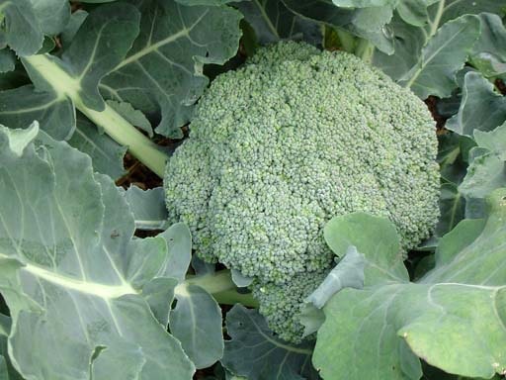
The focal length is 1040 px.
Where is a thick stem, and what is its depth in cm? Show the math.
Position in the image: (100, 117)
Endpoints: (28, 56), (164, 167)
Size in the image = √((164 − 28)² + (167 − 56)²) = 176 px
True size ≈ 11.3 cm
Distance from the camera = focal length × true size ÷ size in the image = 1040 × 11.3 ÷ 176 = 66.8 cm
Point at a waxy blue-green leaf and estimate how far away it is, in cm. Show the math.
Position in the image: (443, 58)
Endpoints: (417, 94), (474, 16)
Size in the image = √((474 − 417)² + (94 − 16)²) = 97 px
True size ≈ 6.1 cm
Distance from the camera = focal length × true size ÷ size in the image = 1040 × 6.1 ÷ 97 = 65.4 cm
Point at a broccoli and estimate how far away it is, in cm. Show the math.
Position in the image: (298, 169)
Endpoints: (195, 237), (414, 95)
Size in the image = √((414 − 195)² + (237 − 95)²) = 261 px
True size ≈ 15.4 cm
Distance from the camera = focal length × true size ÷ size in the image = 1040 × 15.4 ÷ 261 = 61.4 cm
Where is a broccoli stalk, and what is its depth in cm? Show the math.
Position in the image: (219, 288)
Endpoints: (186, 277), (257, 301)
Size in the image = √((257 − 186)² + (301 − 277)²) = 75 px
True size ≈ 4.6 cm
Distance from the camera = focal length × true size ÷ size in the image = 1040 × 4.6 ÷ 75 = 63.8 cm
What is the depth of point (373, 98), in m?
0.620
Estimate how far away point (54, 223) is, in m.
0.542
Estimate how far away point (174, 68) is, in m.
0.649
